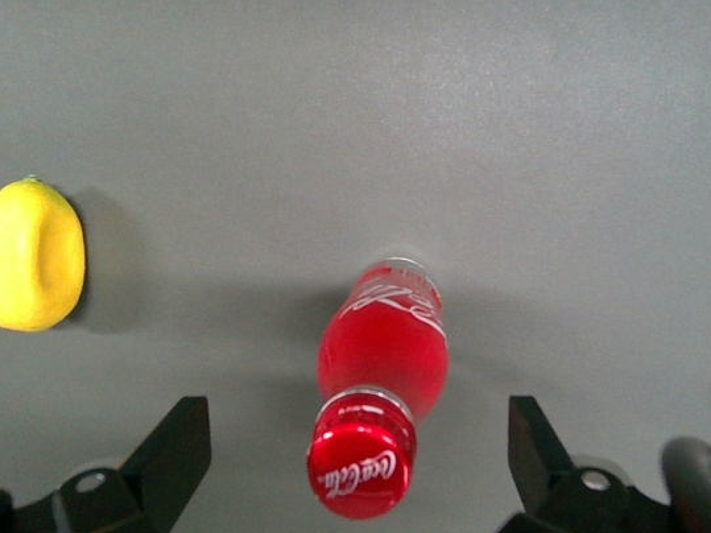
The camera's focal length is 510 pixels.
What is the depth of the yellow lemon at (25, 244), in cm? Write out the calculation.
Physical size ≈ 8.4 cm
Edges: (25, 178), (25, 331)
Size in pixels = 331 − 178 = 153 px
Distance = focal length × physical size / size in pixels = 510 × 8.4 / 153 = 28.0 cm
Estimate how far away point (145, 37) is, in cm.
29.2
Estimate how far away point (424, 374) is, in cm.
16.6
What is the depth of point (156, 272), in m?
0.305
